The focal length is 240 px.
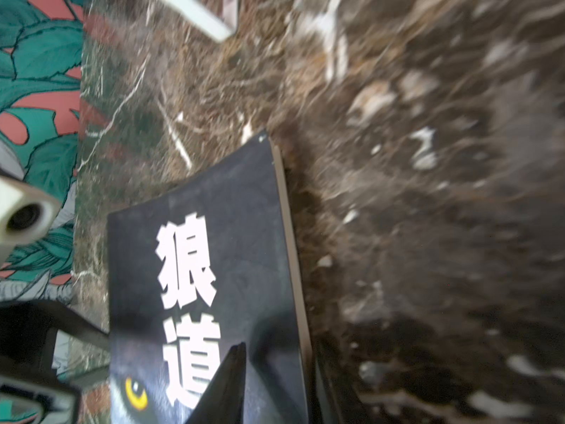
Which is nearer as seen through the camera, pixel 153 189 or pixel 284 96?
pixel 284 96

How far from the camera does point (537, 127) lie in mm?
62

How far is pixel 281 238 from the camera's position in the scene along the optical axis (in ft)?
0.30

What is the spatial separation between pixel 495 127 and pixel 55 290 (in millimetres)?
609

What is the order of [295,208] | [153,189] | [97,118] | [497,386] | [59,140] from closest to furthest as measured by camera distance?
[497,386]
[295,208]
[153,189]
[97,118]
[59,140]

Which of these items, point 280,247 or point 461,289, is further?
point 280,247

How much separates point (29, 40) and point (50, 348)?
1.665ft

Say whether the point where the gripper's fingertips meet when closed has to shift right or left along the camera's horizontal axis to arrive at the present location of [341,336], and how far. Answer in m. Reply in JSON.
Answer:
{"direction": "right", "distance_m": 0.026}

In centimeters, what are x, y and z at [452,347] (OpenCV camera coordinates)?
(5.0, 3.8, 7.1)

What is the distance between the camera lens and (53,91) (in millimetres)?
422

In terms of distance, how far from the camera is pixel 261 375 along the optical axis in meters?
0.09

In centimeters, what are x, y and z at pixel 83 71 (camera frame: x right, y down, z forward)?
(-32.5, -21.4, 38.8)

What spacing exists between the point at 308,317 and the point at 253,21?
144 mm

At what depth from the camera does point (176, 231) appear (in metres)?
0.13

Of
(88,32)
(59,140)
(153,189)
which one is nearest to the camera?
(153,189)

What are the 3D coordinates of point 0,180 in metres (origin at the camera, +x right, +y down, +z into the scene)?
(-0.153, -0.016, 0.126)

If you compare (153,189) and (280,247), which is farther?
(153,189)

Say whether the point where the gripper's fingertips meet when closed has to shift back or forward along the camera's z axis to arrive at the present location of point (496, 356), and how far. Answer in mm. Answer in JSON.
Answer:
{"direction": "back", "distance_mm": 28}

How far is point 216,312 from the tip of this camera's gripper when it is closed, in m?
0.03

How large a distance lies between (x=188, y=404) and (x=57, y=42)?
0.60 metres

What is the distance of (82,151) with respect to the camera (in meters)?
0.37

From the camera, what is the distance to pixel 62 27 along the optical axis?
43.3 cm

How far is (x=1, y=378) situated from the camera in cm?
10.0

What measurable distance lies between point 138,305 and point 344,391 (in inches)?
5.46

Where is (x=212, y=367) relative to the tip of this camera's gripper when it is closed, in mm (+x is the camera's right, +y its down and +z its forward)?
(-30, 16, 17)

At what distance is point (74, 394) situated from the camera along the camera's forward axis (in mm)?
111

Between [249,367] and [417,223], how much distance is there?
82 millimetres
